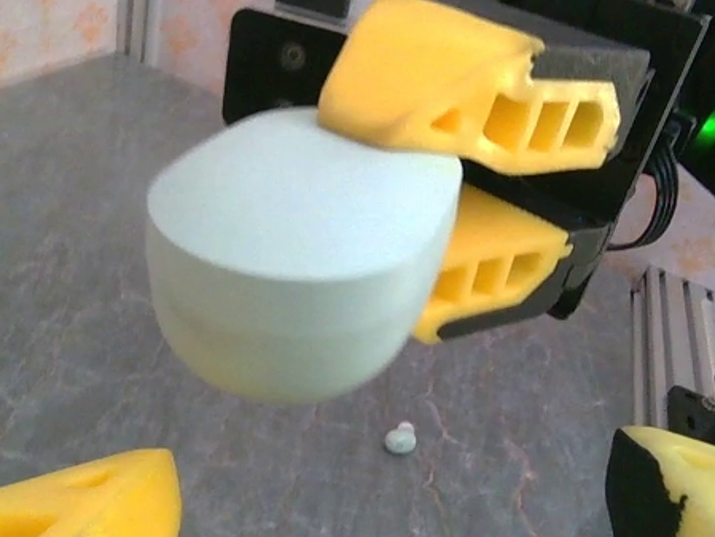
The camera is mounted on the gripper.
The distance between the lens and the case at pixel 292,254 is 7cm.
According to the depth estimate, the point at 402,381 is 49cm from the camera.
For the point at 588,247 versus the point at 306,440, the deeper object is the point at 306,440.
